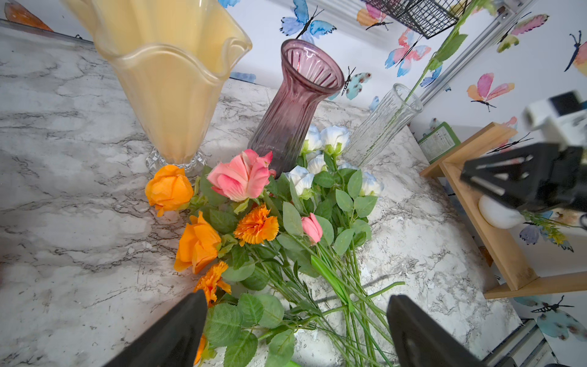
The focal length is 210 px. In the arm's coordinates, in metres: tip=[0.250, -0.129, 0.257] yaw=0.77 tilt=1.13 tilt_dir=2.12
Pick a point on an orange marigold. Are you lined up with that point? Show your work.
Orange marigold: pixel (211, 280)
Where the gripper would land if lowered straight down: (228, 327)
Error right in the image ≈ -0.029 m
Error up in the image ≈ 0.045 m
Image right, in the arm's axes = (cos(yaw), sin(yaw)) = (cos(0.77), sin(0.77)) = (0.718, 0.696)
Image up, in the arm's axes = (-sin(yaw), cos(yaw)) = (-0.696, 0.718)
Move = error right * image right + error up * image up = -0.029 * (0.718, 0.696) + 0.045 * (-0.696, 0.718) = (-0.052, 0.012) m
New position = tip + move = (0.250, -0.129) + (-0.052, 0.012) = (0.198, -0.117) m
Distance to move = sqrt((-0.052)^2 + 0.012^2) = 0.053 m
Lined up (within 0.02 m)? 0.053 >= 0.02, so no
